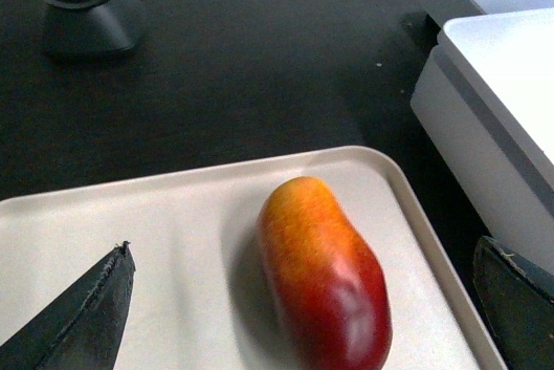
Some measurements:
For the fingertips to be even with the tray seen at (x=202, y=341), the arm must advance 3 inches.
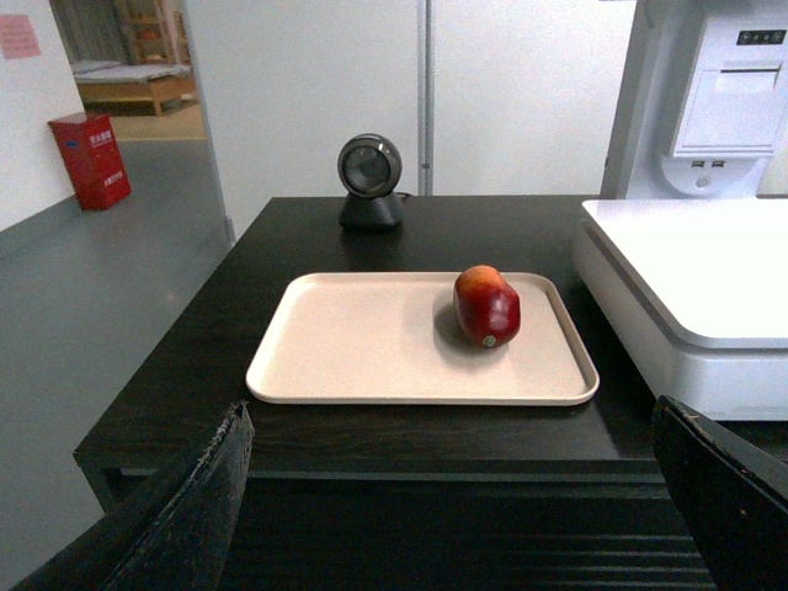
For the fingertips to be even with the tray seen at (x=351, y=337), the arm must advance 13 inches.
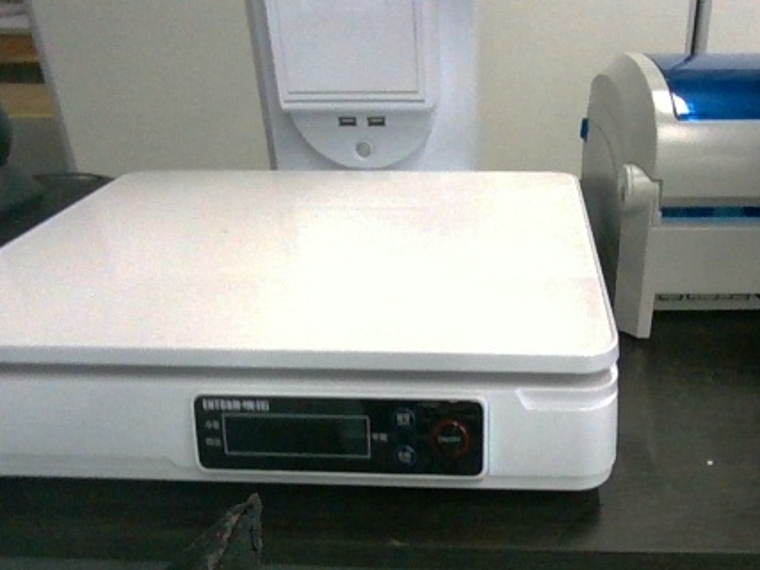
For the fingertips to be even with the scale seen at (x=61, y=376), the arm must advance 8 inches.
